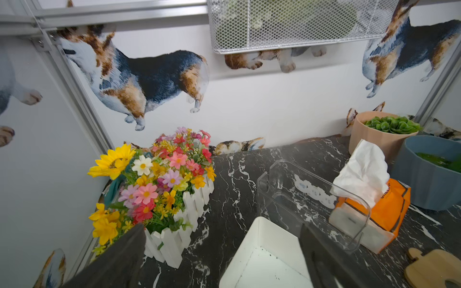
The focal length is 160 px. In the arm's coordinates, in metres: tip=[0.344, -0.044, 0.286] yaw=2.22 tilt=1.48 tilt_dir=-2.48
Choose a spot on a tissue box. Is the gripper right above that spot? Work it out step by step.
Tissue box: at (380, 231)
Where the gripper would land: below the image
Offset right in the image ≈ 0.277 m
Offset up in the image ≈ 0.119 m
Image right, in the arm's axes = (cos(yaw), sin(yaw)) = (cos(2.22), sin(2.22)) = (-0.605, 0.797)
Image up, in the arm's axes = (-sin(yaw), cos(yaw)) = (-0.797, -0.605)
Move = offset right × image right + offset up × image up = 0.277 × (-0.605, 0.797) + 0.119 × (-0.797, -0.605) = (-0.262, 0.149) m
New position = tip + move = (0.344, -0.044) + (-0.262, 0.149) = (0.082, 0.105) m
Length of the move = √((-0.262)² + 0.149²) = 0.301 m
Lined up (within 0.02 m)? 0.301 ≥ 0.02, so no
